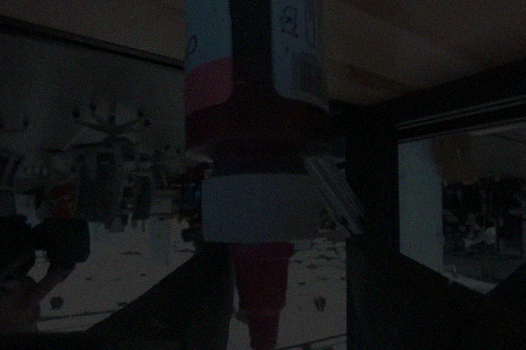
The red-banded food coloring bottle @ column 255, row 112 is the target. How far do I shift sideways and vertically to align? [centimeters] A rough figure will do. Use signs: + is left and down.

(+1, -4)

